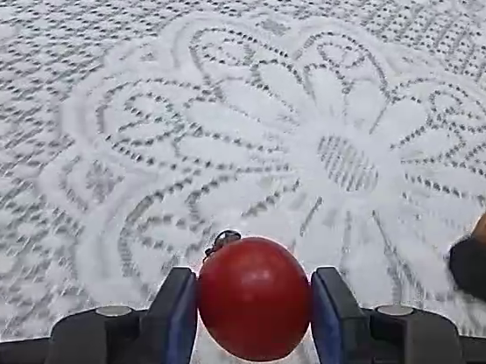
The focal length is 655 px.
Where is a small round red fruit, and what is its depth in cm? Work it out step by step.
Position in the image: (253, 302)
Edge pixels: (254, 237), (254, 362)
Size in the image = 362 - 237 = 125 px
Physical size: about 2.9 cm
Distance from the camera = focal length * physical size / size in the image = 655 * 2.9 / 125 = 15.2 cm
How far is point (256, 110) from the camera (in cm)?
31.1
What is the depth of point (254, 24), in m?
0.370
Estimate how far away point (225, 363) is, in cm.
20.4
